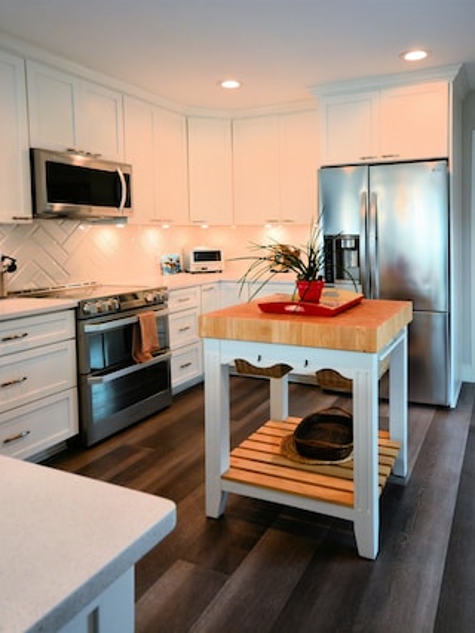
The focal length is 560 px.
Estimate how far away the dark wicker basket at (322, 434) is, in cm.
264.1
